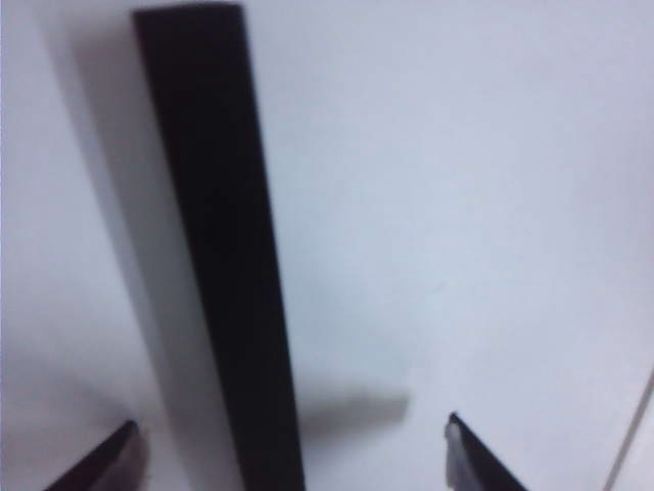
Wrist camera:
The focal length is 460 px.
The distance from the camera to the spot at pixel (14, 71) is 7.0 centimeters.
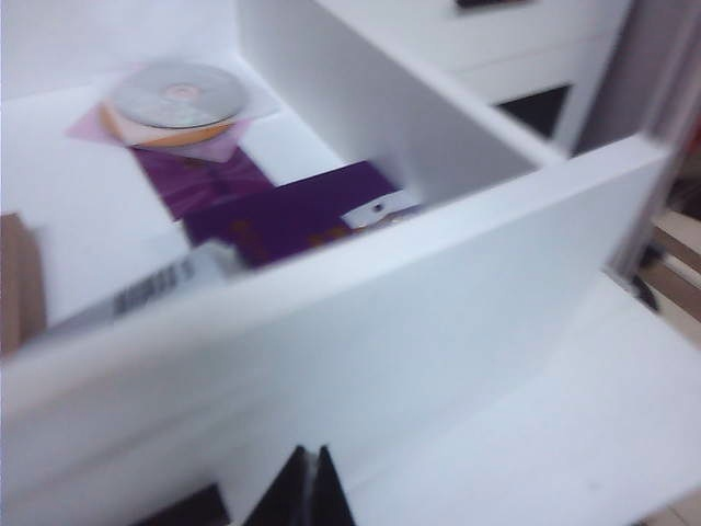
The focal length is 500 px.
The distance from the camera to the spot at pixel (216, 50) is 52.5 centimeters.
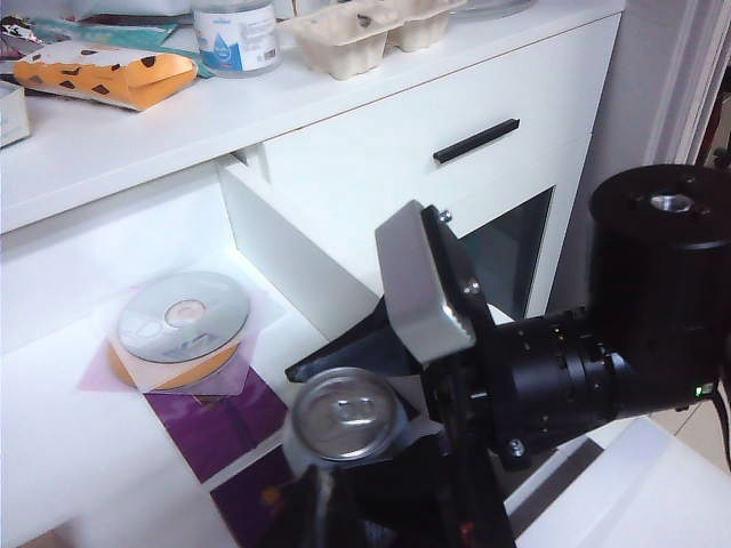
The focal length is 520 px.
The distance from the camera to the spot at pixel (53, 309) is 48.2 centimeters.
